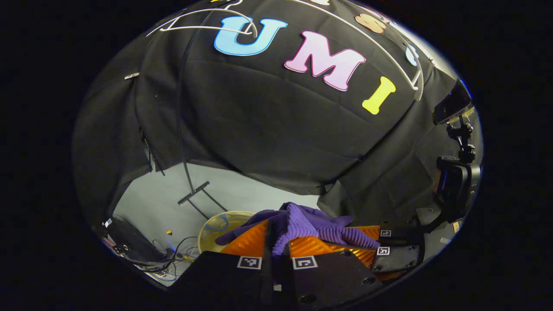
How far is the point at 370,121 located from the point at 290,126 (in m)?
0.488

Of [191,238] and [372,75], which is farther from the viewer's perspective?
[191,238]

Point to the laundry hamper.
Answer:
(218, 229)

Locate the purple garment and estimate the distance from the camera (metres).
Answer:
[302,224], 0.110 metres

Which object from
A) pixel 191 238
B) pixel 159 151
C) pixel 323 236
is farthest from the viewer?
pixel 159 151

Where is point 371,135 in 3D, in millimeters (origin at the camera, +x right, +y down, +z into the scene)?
(606, -167, 725)

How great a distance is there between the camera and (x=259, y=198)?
1060 millimetres

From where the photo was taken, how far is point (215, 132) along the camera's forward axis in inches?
30.88

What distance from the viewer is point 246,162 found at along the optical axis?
0.961m

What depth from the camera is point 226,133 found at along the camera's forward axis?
0.787 metres

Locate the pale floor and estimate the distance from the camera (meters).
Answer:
[242, 194], 1.045 meters

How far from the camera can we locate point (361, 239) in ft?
0.309

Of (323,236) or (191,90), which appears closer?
(323,236)

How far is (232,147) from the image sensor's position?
2.844 ft

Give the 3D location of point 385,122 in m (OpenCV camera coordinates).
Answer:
(0.686, -0.256, 0.648)

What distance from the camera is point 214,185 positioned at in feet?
3.363

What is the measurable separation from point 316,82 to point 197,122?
714 millimetres

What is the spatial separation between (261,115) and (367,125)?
2.060 feet

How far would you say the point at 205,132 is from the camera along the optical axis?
78.2cm

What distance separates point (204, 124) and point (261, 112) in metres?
0.370
